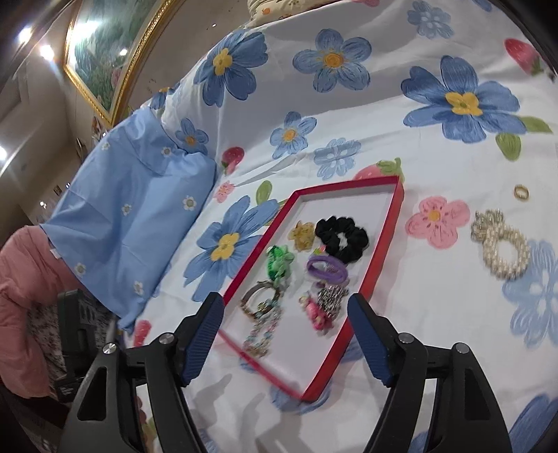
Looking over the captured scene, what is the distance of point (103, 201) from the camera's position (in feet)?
1.89

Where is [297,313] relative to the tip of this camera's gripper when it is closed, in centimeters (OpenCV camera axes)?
(1.6, 5.4, 12.1)

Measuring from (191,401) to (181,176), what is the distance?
659 millimetres

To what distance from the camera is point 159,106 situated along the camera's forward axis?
27.25 inches

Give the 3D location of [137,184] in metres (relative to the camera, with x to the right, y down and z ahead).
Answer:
(-0.578, -0.218, 0.690)

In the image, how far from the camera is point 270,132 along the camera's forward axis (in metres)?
0.55

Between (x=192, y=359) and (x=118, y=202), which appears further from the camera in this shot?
(x=118, y=202)

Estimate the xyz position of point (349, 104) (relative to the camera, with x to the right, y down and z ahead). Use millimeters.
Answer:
(152, -310, 405)

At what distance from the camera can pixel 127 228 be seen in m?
0.63

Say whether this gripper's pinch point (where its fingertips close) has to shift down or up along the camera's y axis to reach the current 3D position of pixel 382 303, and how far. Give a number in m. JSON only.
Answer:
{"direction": "down", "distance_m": 0.028}

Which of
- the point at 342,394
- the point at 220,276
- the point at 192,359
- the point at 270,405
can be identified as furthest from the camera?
the point at 220,276

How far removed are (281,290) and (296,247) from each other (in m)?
0.07

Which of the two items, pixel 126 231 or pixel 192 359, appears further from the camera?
pixel 126 231

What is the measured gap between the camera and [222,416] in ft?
0.57

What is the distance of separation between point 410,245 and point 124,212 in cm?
87.1

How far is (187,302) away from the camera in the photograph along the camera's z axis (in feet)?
1.32

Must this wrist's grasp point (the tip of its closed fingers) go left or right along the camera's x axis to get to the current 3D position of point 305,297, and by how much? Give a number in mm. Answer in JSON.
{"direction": "right", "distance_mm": 24}

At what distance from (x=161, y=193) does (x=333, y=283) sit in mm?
660

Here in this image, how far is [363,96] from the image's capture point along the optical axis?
0.38 m

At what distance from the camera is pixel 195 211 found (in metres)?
0.66

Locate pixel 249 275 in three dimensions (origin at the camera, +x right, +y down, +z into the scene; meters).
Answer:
(-0.056, 0.061, 0.350)

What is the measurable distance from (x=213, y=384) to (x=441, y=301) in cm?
27.1

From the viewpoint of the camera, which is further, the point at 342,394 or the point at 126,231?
the point at 126,231

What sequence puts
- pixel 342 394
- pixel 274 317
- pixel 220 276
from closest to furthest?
pixel 342 394
pixel 274 317
pixel 220 276

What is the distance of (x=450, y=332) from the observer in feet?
0.42

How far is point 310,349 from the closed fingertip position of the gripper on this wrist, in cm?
11.4

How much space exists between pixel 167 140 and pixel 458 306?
97.7 cm
